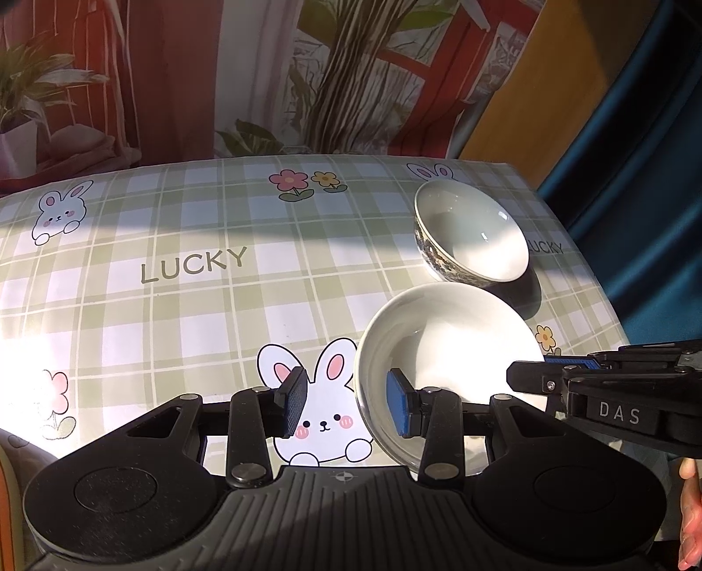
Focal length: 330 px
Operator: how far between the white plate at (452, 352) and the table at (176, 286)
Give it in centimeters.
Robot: My estimate is 19.7 centimeters.
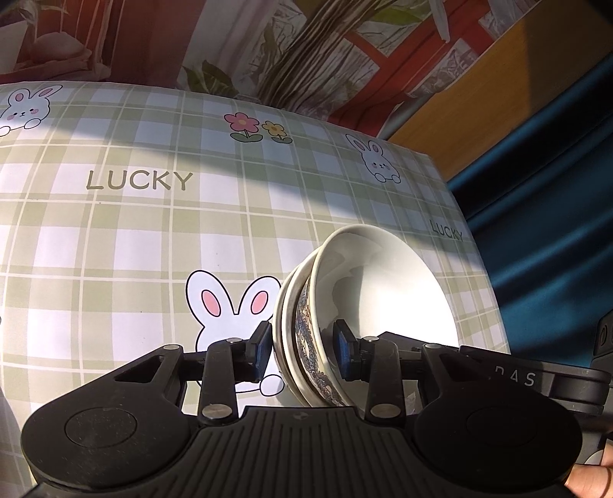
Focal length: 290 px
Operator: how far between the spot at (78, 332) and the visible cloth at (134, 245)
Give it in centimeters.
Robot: My estimate is 6.9 centimeters.
